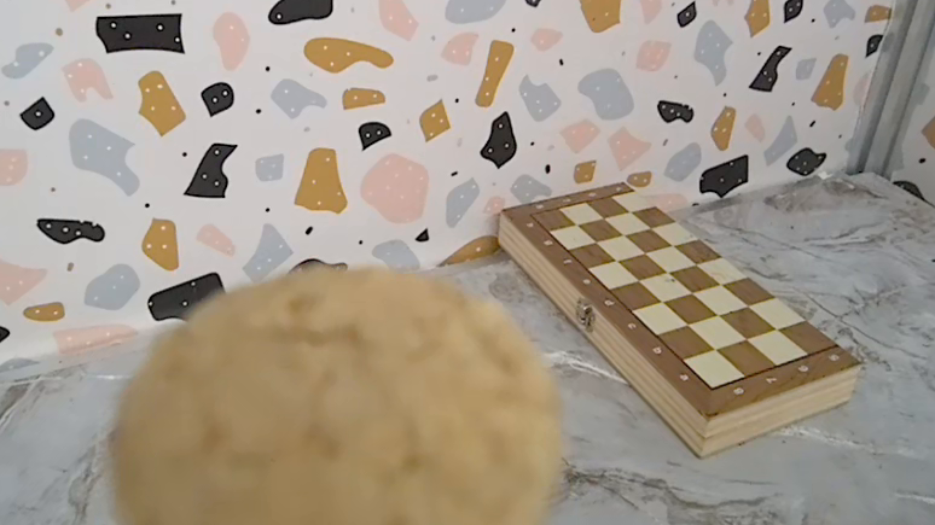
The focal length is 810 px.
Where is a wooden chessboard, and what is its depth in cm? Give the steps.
Position in the image: (720, 355)
Opposite edges: (521, 207), (796, 421)
Size in pixels = √((796 - 521)² + (421 - 207)²) = 348 px
Actual size ≈ 24.1 cm
Distance = focal length · actual size / size in pixels = 810 · 24.1 / 348 = 56.1 cm
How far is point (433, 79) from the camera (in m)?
0.605
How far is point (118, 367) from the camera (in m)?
0.548
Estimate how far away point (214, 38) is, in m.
0.531
